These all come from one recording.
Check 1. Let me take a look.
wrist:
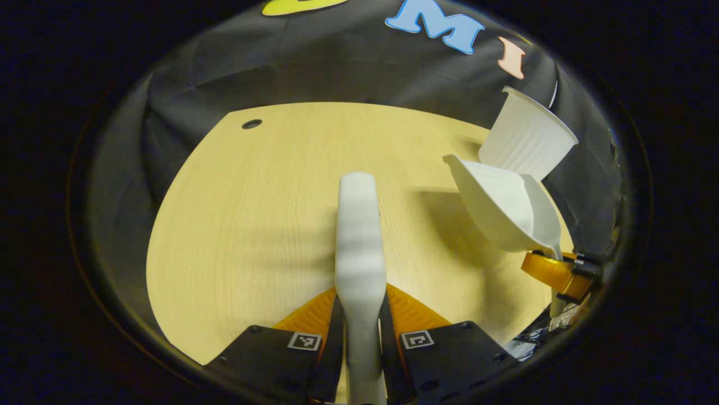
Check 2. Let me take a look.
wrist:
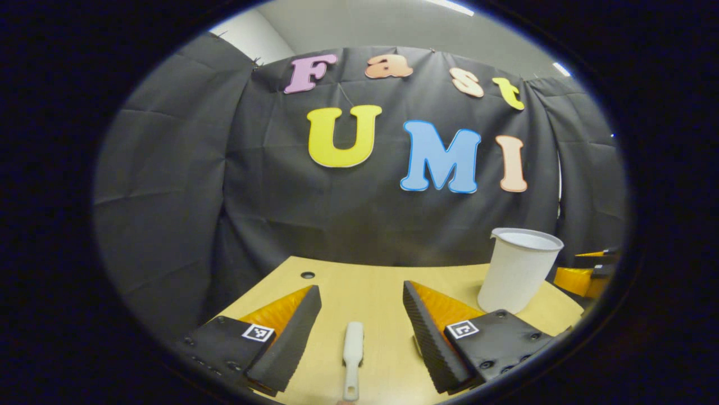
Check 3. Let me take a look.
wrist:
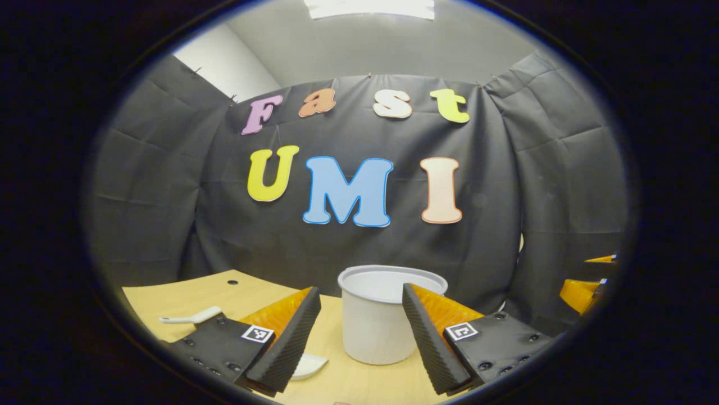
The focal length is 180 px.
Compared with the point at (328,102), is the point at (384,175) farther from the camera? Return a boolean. false
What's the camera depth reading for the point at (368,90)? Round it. 92cm
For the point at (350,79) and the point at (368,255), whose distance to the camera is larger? the point at (350,79)
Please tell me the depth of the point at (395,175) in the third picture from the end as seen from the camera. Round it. 31cm
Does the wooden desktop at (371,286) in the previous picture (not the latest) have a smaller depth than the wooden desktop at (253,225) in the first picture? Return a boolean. false
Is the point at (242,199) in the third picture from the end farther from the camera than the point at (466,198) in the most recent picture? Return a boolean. false
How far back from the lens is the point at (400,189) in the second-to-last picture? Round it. 80cm
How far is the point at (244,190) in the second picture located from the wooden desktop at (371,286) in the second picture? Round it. 87cm
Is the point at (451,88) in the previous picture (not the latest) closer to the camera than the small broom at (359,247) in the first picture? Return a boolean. false
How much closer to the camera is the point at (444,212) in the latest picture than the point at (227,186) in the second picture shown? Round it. 12cm
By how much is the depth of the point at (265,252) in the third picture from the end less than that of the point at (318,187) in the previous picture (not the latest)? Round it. 67cm
